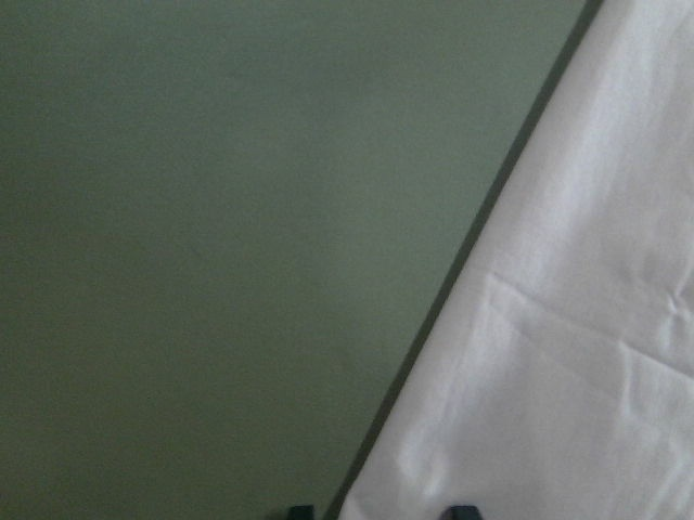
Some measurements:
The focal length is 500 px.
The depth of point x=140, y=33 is 7.2 inches.
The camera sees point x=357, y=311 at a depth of 6.4 inches.
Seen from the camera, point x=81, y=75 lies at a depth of 7.1 inches.
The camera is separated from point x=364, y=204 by 6.7 inches.
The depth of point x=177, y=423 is 6.2 inches.
